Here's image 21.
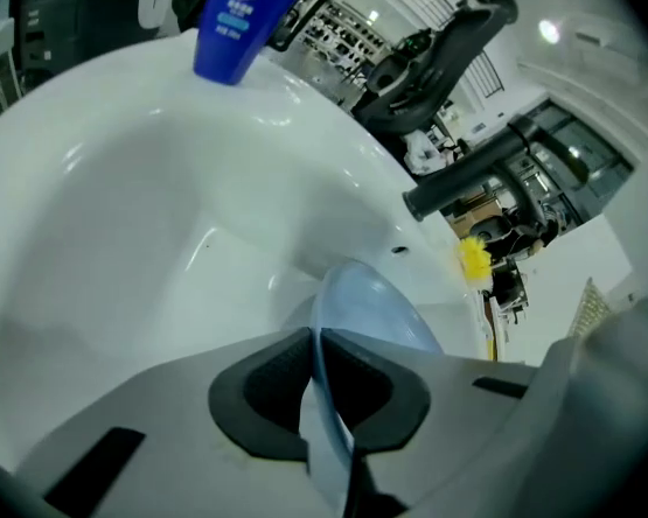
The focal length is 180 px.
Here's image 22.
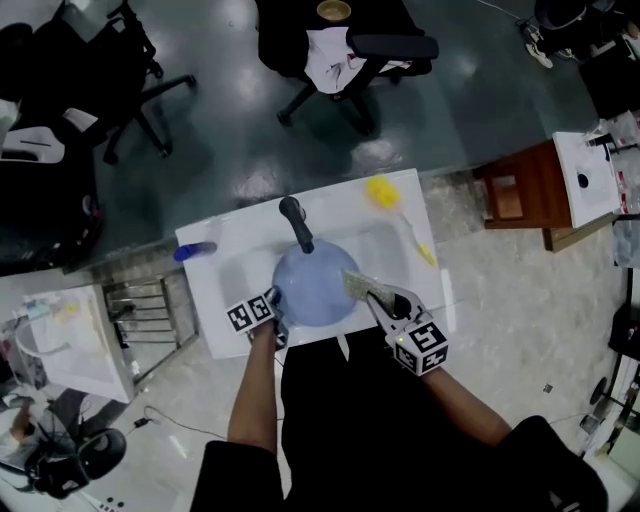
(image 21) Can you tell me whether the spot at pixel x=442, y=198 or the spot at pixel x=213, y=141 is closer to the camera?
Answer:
The spot at pixel x=213, y=141.
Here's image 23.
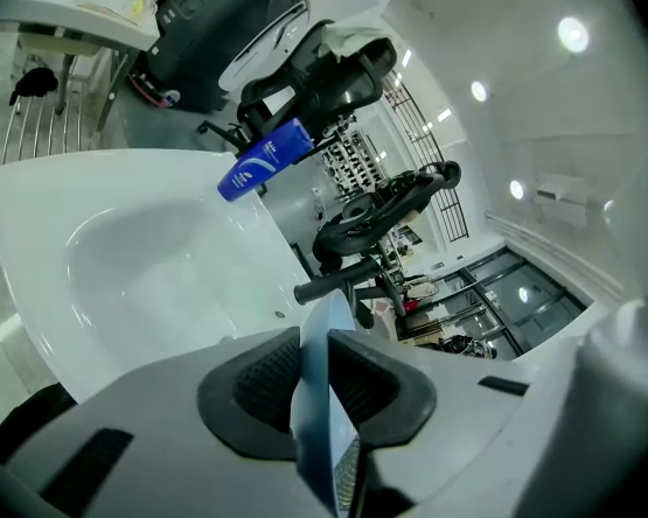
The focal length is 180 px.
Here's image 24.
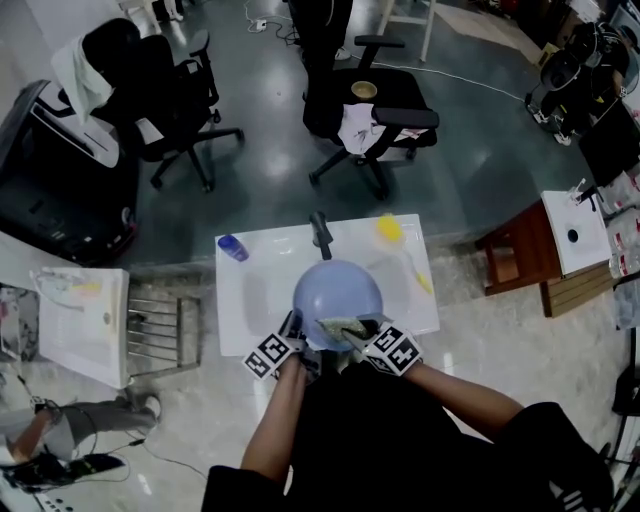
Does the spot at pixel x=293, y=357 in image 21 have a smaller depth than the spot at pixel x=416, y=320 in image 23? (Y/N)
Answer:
Y.
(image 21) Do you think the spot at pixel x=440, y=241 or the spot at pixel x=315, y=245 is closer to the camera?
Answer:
The spot at pixel x=315, y=245.
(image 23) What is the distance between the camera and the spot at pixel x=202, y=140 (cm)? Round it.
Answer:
84cm.
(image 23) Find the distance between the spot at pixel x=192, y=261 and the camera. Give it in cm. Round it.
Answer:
27cm.
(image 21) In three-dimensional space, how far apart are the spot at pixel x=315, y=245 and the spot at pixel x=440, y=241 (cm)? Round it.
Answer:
21cm.
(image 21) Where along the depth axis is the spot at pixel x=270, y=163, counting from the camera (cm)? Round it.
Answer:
12cm.
